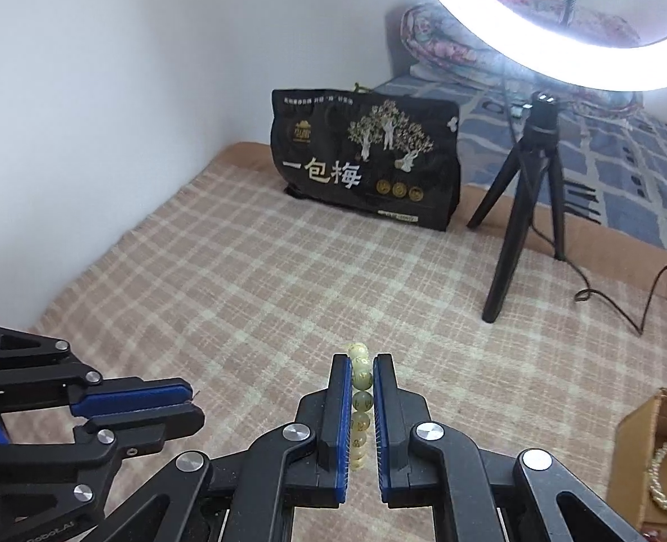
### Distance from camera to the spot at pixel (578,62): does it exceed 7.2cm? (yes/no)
yes

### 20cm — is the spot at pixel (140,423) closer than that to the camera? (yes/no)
yes

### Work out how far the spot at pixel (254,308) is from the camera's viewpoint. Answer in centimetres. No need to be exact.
The spot at pixel (254,308) sits about 33cm away.

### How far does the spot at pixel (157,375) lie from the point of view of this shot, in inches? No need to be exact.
Roughly 11in.

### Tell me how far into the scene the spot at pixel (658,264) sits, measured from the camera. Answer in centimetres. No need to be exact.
About 29cm.

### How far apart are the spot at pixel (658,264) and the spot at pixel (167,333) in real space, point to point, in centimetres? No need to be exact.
approx 58cm

